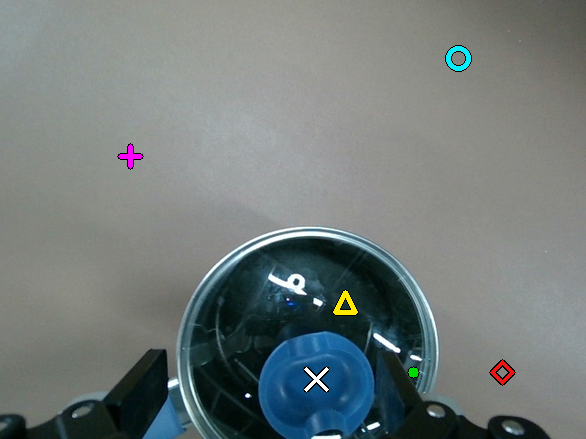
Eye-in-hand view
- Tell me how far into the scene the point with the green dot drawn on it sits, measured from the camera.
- about 9.4 inches
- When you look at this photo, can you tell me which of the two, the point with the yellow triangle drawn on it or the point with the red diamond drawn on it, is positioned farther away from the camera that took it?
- the point with the red diamond drawn on it
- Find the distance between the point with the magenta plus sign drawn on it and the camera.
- about 12.2 inches
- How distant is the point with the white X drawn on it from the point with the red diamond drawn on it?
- about 9.3 inches
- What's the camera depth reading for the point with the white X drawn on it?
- about 7.3 inches
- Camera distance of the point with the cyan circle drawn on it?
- about 12.8 inches
